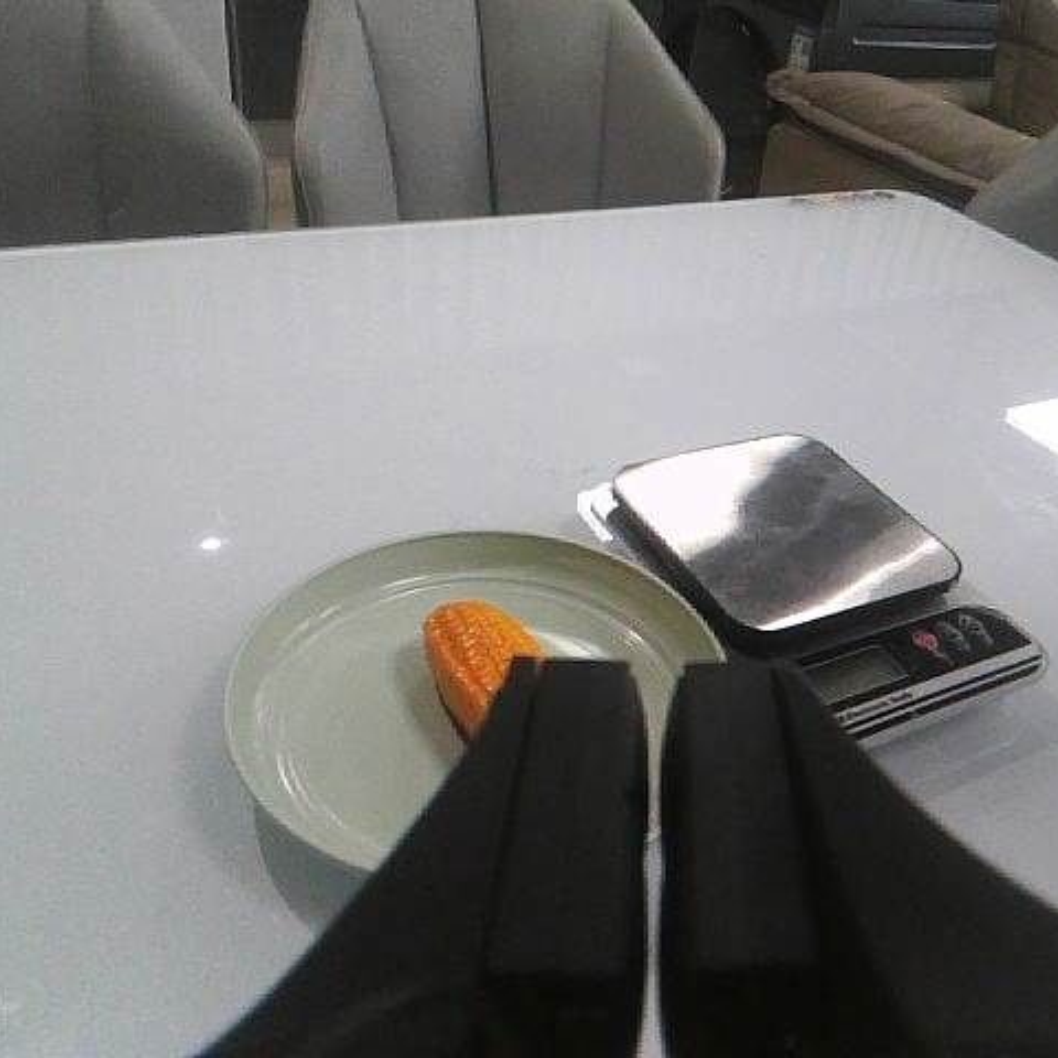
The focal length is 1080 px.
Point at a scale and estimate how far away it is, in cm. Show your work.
Pixel: (805, 567)
Edge pixels: (673, 456), (967, 706)
Apparent span = sqrt((967 - 673)**2 + (706 - 456)**2) = 386 px
True span ~ 19.6 cm
Depth = focal length * true span / apparent span = 1080 * 19.6 / 386 = 54.8 cm
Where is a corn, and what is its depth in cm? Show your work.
Pixel: (472, 638)
Edge pixels: (438, 690), (504, 613)
Apparent span = sqrt((504 - 438)**2 + (690 - 613)**2) = 101 px
True span ~ 4.0 cm
Depth = focal length * true span / apparent span = 1080 * 4.0 / 101 = 42.8 cm
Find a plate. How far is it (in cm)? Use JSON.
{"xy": [344, 743], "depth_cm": 41.8}
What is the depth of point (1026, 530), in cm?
63.1
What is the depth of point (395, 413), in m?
0.65
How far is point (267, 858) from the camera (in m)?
0.38
